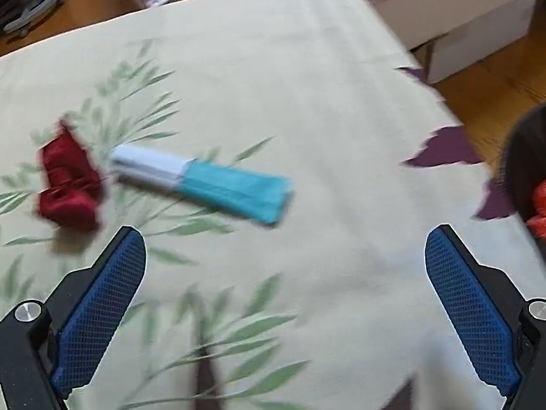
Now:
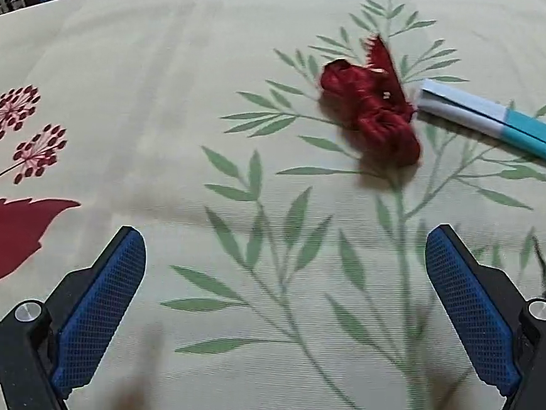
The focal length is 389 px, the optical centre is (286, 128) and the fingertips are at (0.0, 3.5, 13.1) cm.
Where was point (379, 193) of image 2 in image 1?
[66, 256]
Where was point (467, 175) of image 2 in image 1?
[141, 234]
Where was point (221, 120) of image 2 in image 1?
out of view
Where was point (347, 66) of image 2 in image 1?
[57, 145]
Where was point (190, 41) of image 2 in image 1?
out of view
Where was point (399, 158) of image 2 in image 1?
[77, 225]
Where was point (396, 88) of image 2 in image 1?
[86, 160]
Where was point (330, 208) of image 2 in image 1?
[33, 270]
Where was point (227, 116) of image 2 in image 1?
out of view
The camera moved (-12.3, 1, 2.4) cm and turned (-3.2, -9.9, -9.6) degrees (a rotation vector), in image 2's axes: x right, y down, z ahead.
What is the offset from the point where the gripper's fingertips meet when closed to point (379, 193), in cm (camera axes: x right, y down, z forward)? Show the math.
Match in image 1: (66, 256)
Lens distortion: too large to triangulate
Depth by eye ≈ 15.4 cm
Right of the camera = (x − centre x) × depth ÷ focal length = (379 − 286) × 15.4 ÷ 389 = 3.7 cm
Down from the camera = (y − centre y) × depth ÷ focal length = (193 − 128) × 15.4 ÷ 389 = 2.6 cm
Offset = (right, down, depth) − fingertips = (3.7, 2.6, 15.4) − (0.0, 3.5, 13.1) = (3.7, -0.9, 2.3) cm
Would the fingertips close on that exact spot? no
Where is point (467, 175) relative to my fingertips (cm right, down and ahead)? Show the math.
Match in image 1: (141, 234)
Lens distortion: too large to triangulate
Depth by eye ≈ 15.5 cm
Right of the camera ≈ 7.8 cm
Down from the camera ≈ 2.0 cm
Offset = (right, down, depth) − fingertips = (7.8, 2.0, 15.5) − (0.0, 3.5, 13.1) = (7.8, -1.5, 2.4) cm
Would the fingertips close on that exact spot? no
